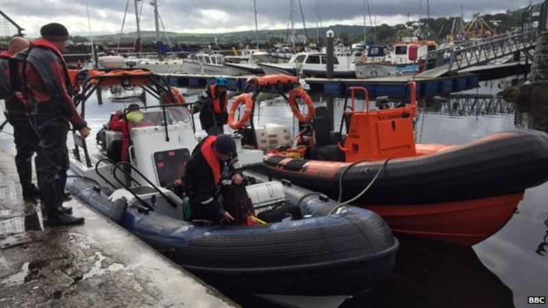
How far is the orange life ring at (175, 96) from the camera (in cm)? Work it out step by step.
Edges: (161, 99), (185, 99)
Real size ~ 34.6 cm
Size in the image = 185 - 161 = 24 px
Focal length ~ 460 px
Distance from the camera = focal length * real size / size in the image = 460 * 34.6 / 24 = 663.2 cm
